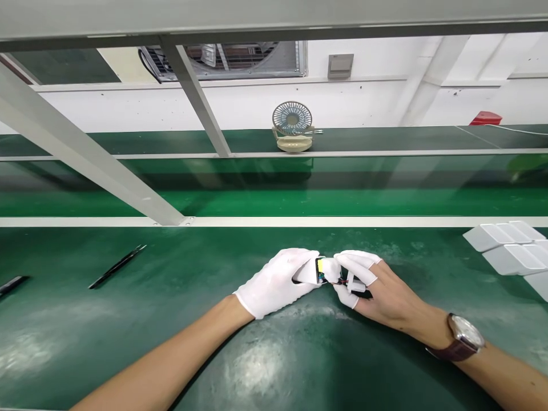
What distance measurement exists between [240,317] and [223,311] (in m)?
0.027

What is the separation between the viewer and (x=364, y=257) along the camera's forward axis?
250 mm

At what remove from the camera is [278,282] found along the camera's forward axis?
10.37 inches

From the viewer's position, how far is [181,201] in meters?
0.594

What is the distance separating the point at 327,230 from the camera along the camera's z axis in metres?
0.416

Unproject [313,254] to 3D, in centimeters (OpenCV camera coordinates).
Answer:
(6.9, 11.3, 30.1)

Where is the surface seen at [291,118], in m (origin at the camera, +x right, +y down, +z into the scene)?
(0.068, -0.431, 0.670)

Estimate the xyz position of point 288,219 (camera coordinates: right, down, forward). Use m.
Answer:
(0.037, 0.044, 0.410)

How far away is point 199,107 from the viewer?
611mm

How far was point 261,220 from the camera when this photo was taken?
1.414 ft

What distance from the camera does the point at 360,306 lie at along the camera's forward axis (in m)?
0.232

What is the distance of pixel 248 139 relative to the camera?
1.064 metres

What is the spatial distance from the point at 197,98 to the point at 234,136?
18.50 inches

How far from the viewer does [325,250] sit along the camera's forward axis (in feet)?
1.223

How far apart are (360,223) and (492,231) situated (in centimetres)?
26.3
